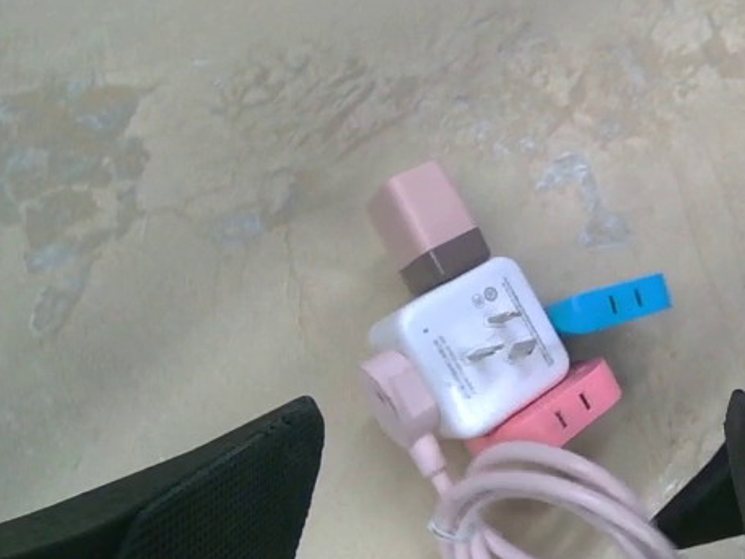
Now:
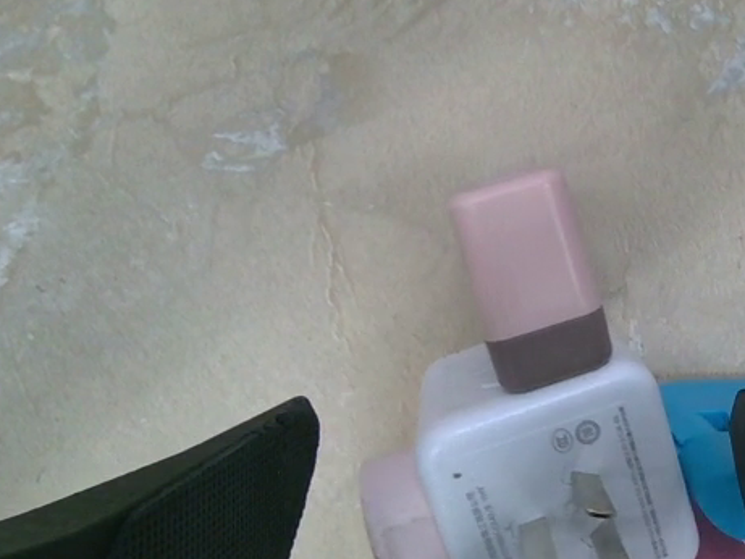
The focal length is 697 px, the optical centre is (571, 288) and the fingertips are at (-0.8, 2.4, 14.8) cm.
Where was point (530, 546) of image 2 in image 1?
[477, 369]
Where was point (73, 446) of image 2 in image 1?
[106, 439]
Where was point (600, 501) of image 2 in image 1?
[507, 334]
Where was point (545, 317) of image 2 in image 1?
[452, 232]
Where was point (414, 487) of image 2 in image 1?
[398, 353]
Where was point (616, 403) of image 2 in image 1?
[501, 275]
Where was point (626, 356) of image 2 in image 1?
[500, 255]
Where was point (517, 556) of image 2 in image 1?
[471, 376]
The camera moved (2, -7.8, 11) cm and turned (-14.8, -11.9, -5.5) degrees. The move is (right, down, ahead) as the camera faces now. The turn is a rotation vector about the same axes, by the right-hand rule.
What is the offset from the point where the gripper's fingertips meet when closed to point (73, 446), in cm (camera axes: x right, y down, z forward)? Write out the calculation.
Match in image 1: (106, 439)
Lens distortion: small
With the camera's turn undone = (106, 439) rotated by (14.8, 11.9, 5.5) degrees = (294, 217)
Disparity in y = 217 - 446 = -229 px
Pixels from centre = 217 - 288 = -71 px
Depth = (focal length * move down - pixels from centre * move ahead) / disparity = (697 * (-7.8) - (-71) * 11) / (-229) = (-5436.6 - (-781)) / (-229) = -4655.6 / (-229) = 20.3 cm
Right of the camera: about -14.7 cm
Down from the camera: about 4.7 cm
From the fingertips = (right, down, depth) - fingertips = (-14.7, 4.7, 20.3) - (-0.8, 2.4, 14.8) = (-13.9, 2.3, 5.5) cm
Between the fingers? no
